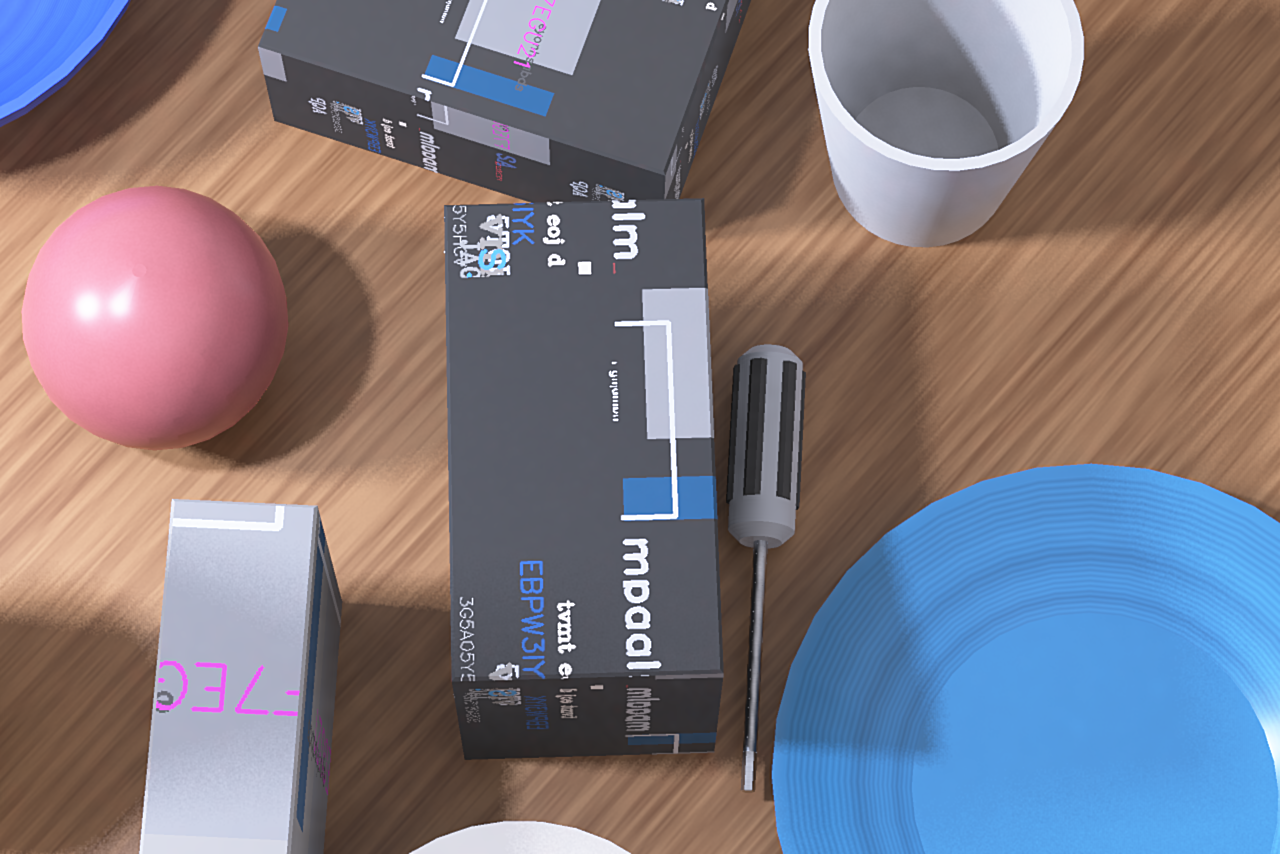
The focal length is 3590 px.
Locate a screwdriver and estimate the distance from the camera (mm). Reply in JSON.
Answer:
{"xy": [763, 491], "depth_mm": 912}

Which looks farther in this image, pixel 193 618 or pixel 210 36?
pixel 210 36

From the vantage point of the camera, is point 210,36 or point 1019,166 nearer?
point 1019,166

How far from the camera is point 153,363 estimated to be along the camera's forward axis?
87.8cm

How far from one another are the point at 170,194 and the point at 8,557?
4.15 inches

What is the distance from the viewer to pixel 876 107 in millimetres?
961

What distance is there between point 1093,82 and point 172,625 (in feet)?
0.991

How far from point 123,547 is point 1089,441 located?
0.252 m

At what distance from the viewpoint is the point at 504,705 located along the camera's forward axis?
855 millimetres

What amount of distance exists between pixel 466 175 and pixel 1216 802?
255 millimetres

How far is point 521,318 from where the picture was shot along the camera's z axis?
2.820ft

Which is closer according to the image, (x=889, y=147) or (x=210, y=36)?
(x=889, y=147)

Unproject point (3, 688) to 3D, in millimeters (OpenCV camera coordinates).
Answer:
(-162, 66, 912)

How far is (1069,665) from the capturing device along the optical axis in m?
0.912

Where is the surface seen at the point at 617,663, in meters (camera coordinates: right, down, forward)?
(-0.005, 0.055, 0.832)

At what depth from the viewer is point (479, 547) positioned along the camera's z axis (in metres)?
0.841

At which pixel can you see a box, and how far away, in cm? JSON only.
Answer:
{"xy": [581, 479], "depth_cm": 84.7}

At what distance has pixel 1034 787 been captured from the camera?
35.51 inches

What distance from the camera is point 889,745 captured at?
0.902 m
